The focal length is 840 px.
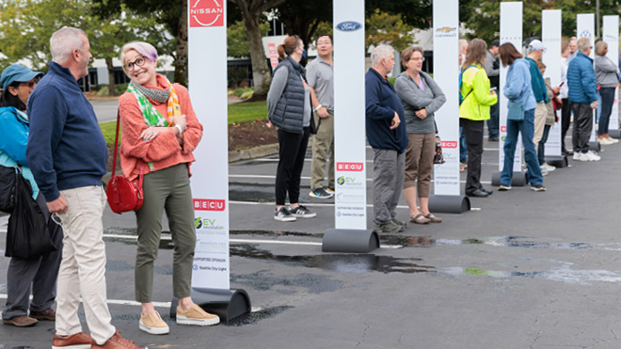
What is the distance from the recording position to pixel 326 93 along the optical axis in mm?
11977

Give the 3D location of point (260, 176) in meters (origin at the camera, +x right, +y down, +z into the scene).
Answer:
(-0.89, 0.03, 14.80)

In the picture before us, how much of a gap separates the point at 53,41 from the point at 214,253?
193 centimetres

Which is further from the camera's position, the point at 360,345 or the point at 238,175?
the point at 238,175

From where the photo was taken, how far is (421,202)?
10023 millimetres

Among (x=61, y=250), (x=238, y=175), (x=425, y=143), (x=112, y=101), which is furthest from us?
(x=112, y=101)

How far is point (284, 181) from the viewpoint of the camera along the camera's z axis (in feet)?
33.8

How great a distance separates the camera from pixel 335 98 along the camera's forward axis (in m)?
8.31

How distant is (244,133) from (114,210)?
14703 millimetres

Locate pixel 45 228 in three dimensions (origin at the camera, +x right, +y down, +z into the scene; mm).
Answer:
(-1888, 382, 5980)

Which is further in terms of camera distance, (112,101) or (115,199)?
(112,101)

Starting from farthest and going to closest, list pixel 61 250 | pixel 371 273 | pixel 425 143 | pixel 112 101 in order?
pixel 112 101
pixel 425 143
pixel 371 273
pixel 61 250

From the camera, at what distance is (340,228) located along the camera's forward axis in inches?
337

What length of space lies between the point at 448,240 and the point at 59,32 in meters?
5.00

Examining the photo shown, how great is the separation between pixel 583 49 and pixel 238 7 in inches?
781

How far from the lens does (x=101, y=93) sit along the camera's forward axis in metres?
61.3

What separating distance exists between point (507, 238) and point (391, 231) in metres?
1.26

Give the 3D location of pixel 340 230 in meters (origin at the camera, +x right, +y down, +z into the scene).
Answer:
(0.30, 0.57, 8.51)

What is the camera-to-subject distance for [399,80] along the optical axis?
31.6ft

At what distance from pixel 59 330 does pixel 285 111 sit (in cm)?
522

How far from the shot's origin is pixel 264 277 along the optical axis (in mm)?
7406

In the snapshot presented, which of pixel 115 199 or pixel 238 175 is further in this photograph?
pixel 238 175

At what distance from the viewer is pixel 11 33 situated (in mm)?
55719
